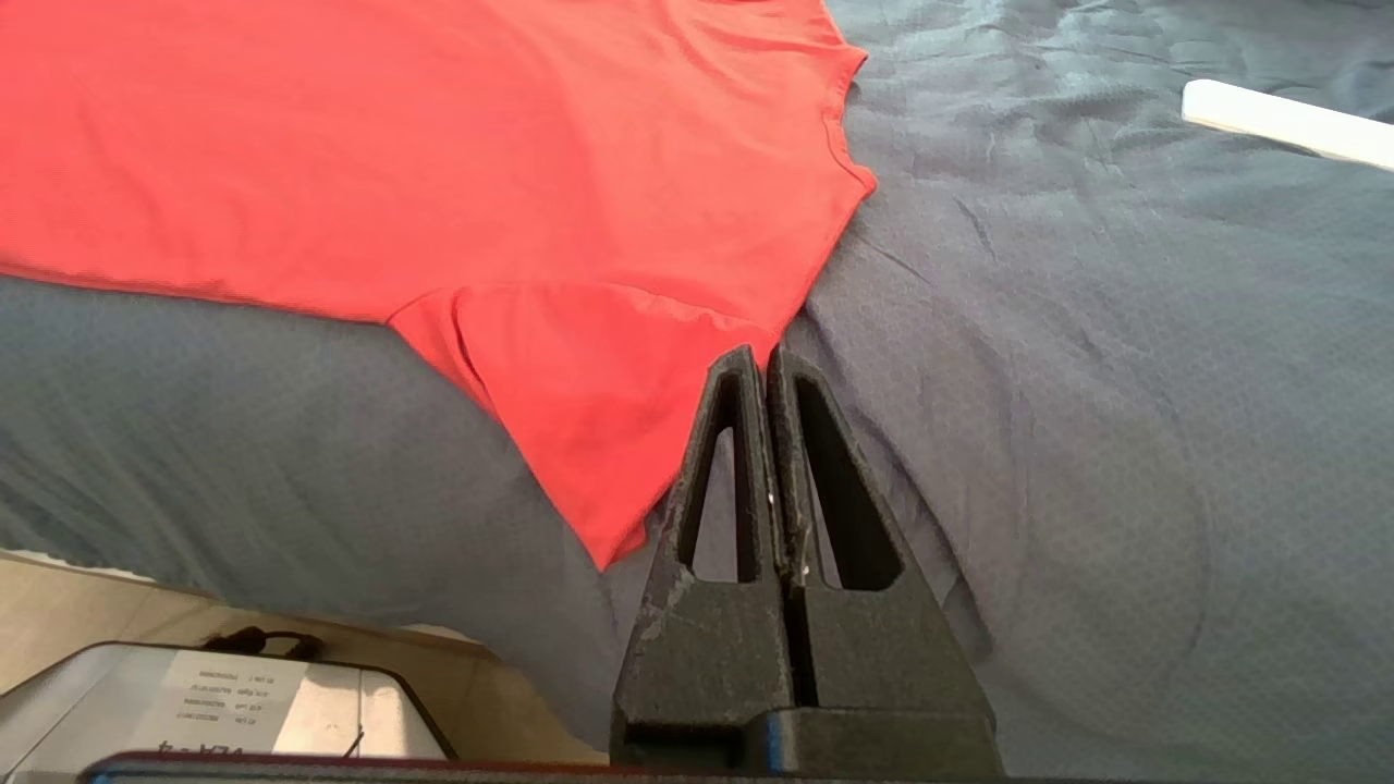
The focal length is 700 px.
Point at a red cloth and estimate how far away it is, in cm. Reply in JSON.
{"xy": [539, 181], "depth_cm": 34.2}
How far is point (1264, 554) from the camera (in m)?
0.259
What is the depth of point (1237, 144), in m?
0.427
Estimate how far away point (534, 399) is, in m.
0.284
